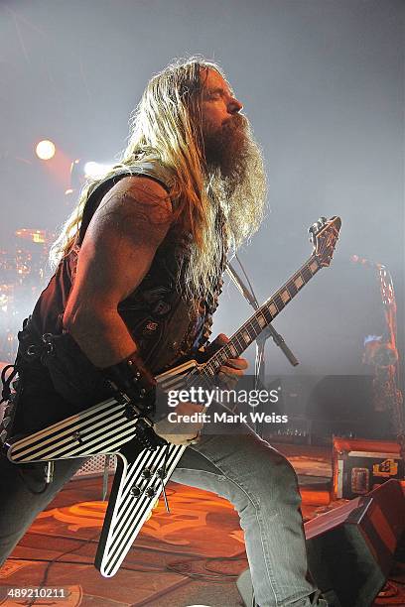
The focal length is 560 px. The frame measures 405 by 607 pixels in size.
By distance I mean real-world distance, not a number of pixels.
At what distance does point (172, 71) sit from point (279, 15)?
115 cm

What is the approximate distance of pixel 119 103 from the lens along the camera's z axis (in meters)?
2.59

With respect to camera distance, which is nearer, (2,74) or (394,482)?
(394,482)

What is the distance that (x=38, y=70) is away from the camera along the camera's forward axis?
274cm

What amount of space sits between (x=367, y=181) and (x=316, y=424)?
4.41 ft

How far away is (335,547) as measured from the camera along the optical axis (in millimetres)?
1630

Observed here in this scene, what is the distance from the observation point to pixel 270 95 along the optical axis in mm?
2482

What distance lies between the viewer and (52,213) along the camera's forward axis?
280 cm

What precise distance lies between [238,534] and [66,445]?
152 cm

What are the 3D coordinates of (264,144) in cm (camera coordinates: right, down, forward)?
(27, -70, 244)

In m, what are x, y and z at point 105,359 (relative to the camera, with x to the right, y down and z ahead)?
(-0.20, 0.12, 1.16)

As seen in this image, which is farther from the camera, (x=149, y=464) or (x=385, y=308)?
(x=385, y=308)

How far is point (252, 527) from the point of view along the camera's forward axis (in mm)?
1269

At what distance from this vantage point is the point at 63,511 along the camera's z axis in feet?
9.50

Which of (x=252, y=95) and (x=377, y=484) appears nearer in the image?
(x=252, y=95)

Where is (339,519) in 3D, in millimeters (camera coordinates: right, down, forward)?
(423, 664, 1715)

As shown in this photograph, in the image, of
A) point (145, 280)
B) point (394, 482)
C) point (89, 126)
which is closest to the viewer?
point (145, 280)

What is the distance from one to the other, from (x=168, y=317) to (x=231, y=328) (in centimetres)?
98

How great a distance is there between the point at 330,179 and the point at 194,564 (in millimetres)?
1685

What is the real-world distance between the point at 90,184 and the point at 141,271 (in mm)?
301

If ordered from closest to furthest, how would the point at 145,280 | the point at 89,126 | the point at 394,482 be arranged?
the point at 145,280, the point at 394,482, the point at 89,126

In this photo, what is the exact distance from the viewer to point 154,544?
2.31m

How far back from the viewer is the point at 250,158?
67.2 inches
